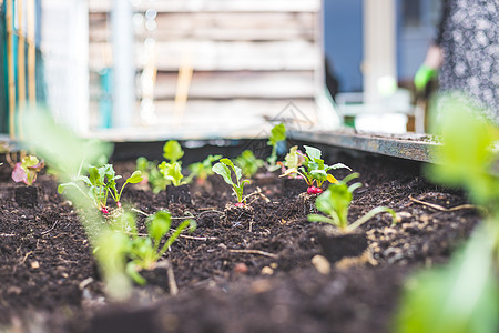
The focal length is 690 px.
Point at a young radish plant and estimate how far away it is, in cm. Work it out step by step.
Location: (342, 205)
Endpoints: (315, 202), (395, 213)
Span in the image = sqrt((395 - 315)^2 + (213 - 202)^2) = 81 px
Actual span ≈ 10.2 cm
Depth = focal length * actual span / span in the image = 690 * 10.2 / 81 = 86.9 cm
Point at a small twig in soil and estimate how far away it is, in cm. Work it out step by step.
Location: (443, 208)
Endpoints: (410, 200), (478, 208)
Span in the image = sqrt((478 - 410)^2 + (208 - 200)^2) = 68 px
Actual span ≈ 8.7 cm
Depth = focal length * actual span / span in the image = 690 * 8.7 / 68 = 88.3 cm
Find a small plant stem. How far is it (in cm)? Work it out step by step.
Location: (369, 217)
Endpoints: (345, 228), (391, 209)
Span in the image = sqrt((391 - 345)^2 + (228 - 209)^2) = 50 px
Actual span ≈ 6.4 cm
Depth = focal length * actual span / span in the image = 690 * 6.4 / 50 = 88.3 cm
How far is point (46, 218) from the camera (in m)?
1.24
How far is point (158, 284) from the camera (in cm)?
87.9
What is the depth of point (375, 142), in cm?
123.5
